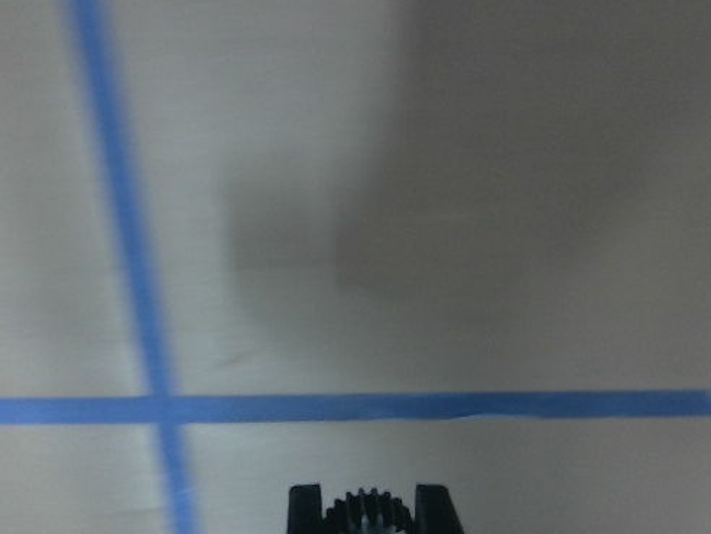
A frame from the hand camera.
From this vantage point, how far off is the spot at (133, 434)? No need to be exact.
218 mm.
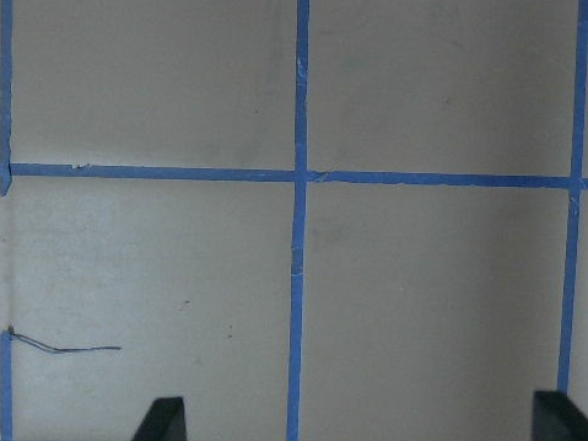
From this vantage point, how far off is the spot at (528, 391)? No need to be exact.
507 mm.
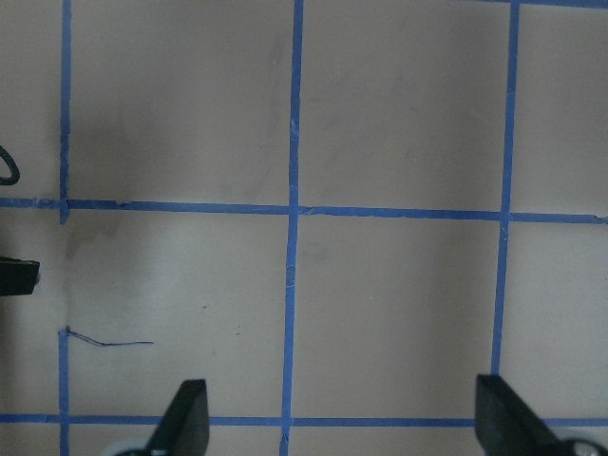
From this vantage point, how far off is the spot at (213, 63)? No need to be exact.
473 mm.
